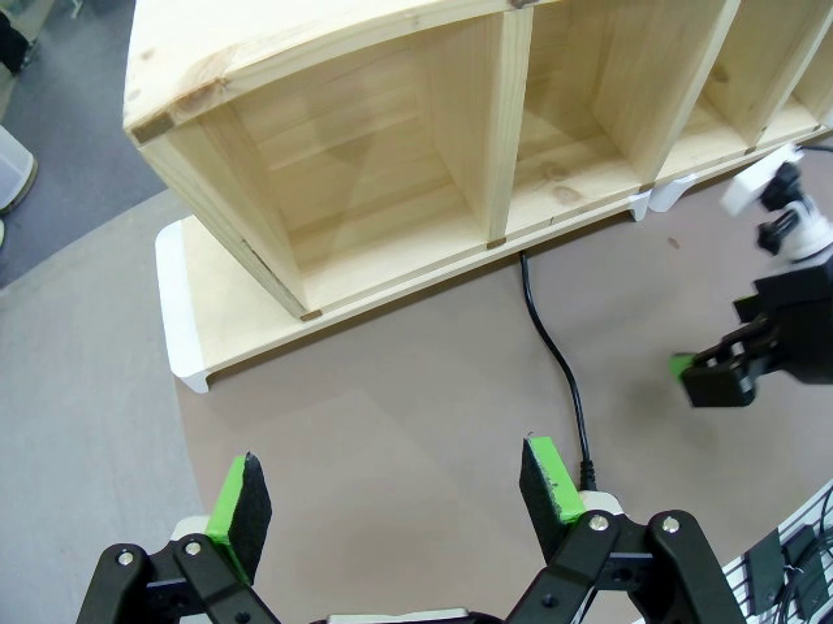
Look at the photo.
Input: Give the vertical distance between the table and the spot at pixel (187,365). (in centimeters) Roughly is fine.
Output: Approx. 5 cm.
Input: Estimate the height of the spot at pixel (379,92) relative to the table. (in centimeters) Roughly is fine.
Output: Approx. 13 cm.
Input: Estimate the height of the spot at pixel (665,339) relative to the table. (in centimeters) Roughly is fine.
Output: Approx. 0 cm.
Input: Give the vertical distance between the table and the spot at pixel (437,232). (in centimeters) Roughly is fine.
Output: Approx. 7 cm.
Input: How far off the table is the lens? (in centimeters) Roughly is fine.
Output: Approx. 47 cm.
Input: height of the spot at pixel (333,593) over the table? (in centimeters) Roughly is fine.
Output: Approx. 0 cm.
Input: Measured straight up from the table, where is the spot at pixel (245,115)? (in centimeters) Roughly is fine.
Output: Approx. 16 cm.
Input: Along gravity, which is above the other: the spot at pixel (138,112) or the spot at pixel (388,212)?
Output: The spot at pixel (138,112).
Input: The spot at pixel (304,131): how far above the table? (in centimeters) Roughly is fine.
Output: Approx. 11 cm.
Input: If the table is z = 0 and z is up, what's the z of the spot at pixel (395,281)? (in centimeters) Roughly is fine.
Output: Approx. 6 cm.
